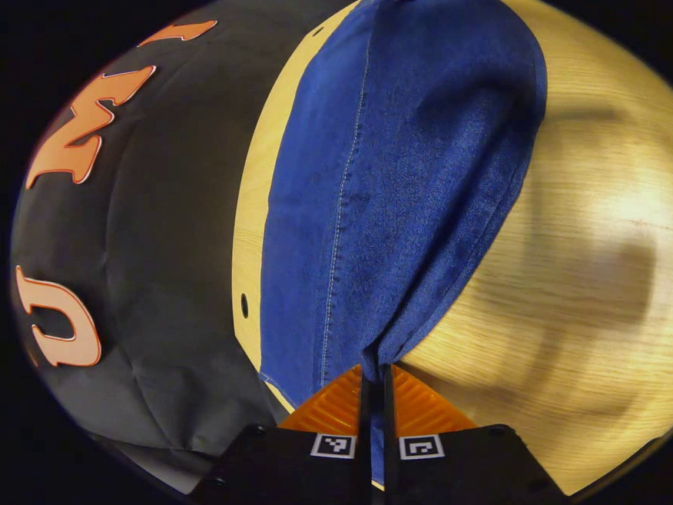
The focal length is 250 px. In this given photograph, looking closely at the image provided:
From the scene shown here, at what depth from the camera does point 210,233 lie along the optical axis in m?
0.578

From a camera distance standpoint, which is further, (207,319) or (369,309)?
(207,319)

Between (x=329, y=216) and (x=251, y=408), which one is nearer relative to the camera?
(x=329, y=216)

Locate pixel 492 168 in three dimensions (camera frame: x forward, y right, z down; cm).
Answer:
(10.1, 7.8, -5.1)

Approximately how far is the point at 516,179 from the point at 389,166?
9.0 centimetres

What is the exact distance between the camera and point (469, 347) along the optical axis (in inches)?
4.32

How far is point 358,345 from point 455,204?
0.136 meters

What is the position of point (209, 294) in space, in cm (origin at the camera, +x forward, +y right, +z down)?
(59.2, -34.7, 11.9)

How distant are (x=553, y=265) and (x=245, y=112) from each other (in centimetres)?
76.9

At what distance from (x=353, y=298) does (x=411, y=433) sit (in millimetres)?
129

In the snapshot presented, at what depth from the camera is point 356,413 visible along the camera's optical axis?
0.084 metres

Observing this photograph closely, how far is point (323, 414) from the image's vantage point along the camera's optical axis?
0.083 meters

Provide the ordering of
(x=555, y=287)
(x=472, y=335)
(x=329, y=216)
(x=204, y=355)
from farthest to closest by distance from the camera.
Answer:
1. (x=204, y=355)
2. (x=329, y=216)
3. (x=472, y=335)
4. (x=555, y=287)

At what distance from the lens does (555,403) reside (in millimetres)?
61

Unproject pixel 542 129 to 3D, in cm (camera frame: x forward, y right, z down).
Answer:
(7.7, 10.0, -7.5)

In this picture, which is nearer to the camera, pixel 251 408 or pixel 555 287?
pixel 555 287

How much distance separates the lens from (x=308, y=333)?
249mm

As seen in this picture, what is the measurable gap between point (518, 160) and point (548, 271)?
65 mm

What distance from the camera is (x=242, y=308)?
54.5 centimetres

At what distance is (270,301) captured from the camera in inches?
13.61

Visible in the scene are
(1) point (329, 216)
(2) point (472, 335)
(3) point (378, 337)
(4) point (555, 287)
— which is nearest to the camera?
(4) point (555, 287)

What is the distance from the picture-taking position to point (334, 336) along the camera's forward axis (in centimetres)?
20.5

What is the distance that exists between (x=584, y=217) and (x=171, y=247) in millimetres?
678
